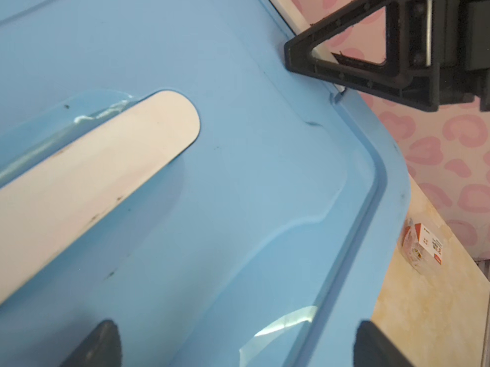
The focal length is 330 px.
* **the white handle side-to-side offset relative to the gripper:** left: 60 mm
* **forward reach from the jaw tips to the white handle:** 13 mm
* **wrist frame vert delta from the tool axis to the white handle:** up: 26 mm
